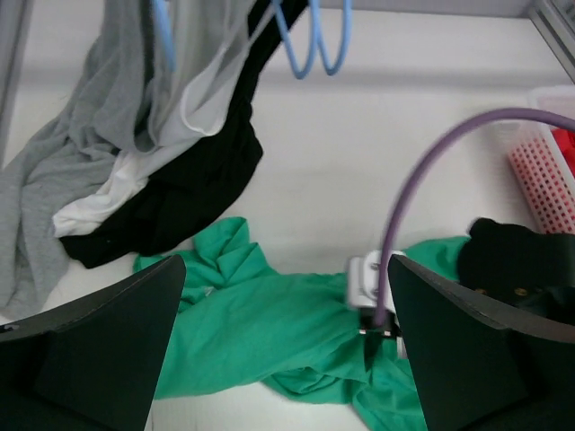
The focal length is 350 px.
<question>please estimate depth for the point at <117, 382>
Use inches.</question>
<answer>~3.7 in</answer>
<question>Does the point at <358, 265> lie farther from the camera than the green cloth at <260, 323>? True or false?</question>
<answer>false</answer>
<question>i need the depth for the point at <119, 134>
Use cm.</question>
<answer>~38.6 cm</answer>
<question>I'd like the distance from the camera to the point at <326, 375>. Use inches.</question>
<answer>~14.7 in</answer>
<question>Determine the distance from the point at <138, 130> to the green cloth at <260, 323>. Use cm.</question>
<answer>~24.0 cm</answer>
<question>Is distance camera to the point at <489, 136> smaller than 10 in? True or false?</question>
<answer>false</answer>
